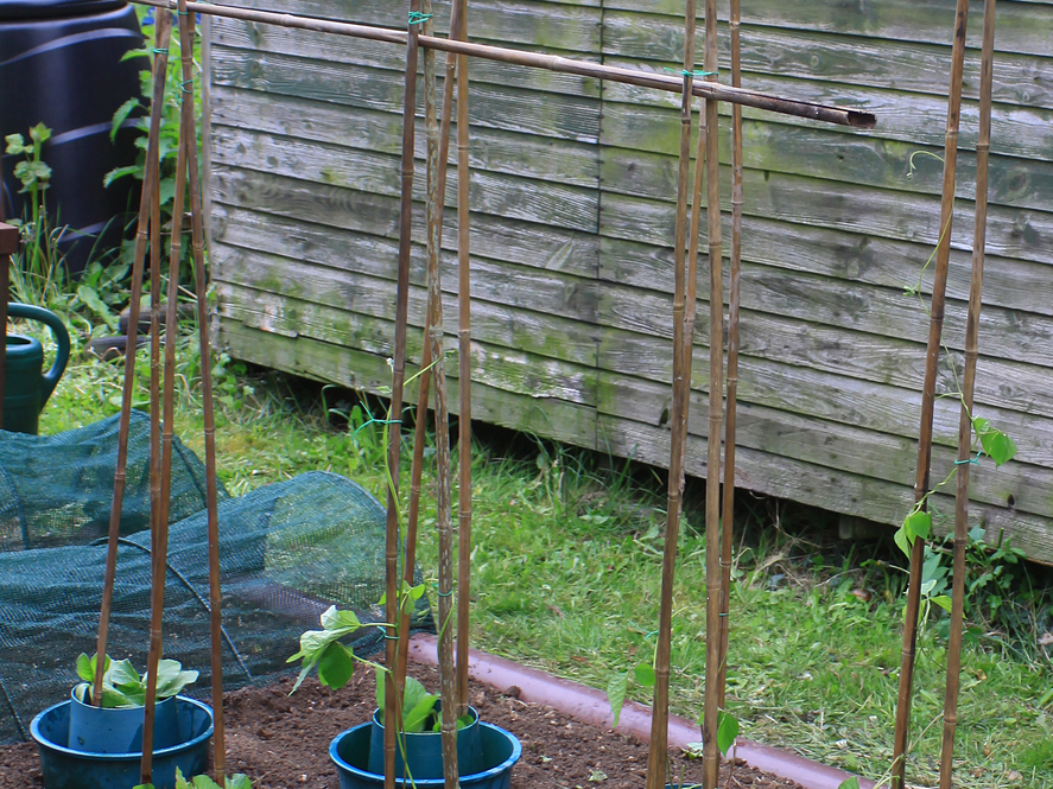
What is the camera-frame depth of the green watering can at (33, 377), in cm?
599.6
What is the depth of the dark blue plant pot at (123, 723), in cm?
423.8
